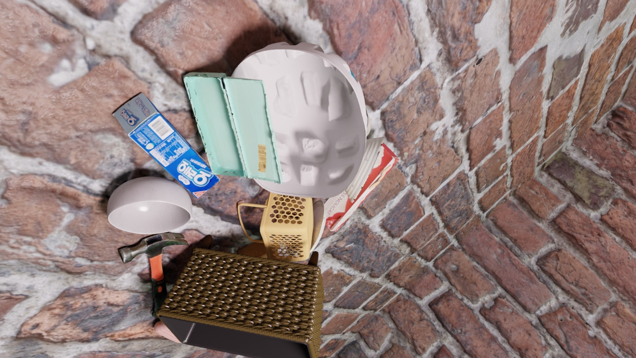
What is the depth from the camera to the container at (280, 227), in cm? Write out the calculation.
Edges: (239, 221), (313, 221)
Real size parallel to the image plane ~ 17.6 cm
Size in pixels = 313 - 239 = 74 px
Focal length ~ 460 px
Depth = focal length * real size / size in pixels = 460 * 17.6 / 74 = 109.4 cm
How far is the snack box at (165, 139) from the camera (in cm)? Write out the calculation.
Edges: (125, 102), (205, 191)
Real size parallel to the image plane ~ 19.5 cm
Size in pixels = sqrt((205 - 125)**2 + (191 - 102)**2) = 120 px
Depth = focal length * real size / size in pixels = 460 * 19.5 / 120 = 74.8 cm
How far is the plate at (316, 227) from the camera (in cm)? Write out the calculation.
Edges: (322, 201), (306, 261)
Real size parallel to the image plane ~ 16.1 cm
Size in pixels = sqrt((322 - 306)**2 + (261 - 201)**2) = 62 px
Depth = focal length * real size / size in pixels = 460 * 16.1 / 62 = 119.5 cm
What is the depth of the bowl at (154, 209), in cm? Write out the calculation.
Edges: (107, 205), (192, 205)
Real size parallel to the image plane ~ 14.5 cm
Size in pixels = 192 - 107 = 85 px
Depth = focal length * real size / size in pixels = 460 * 14.5 / 85 = 78.5 cm
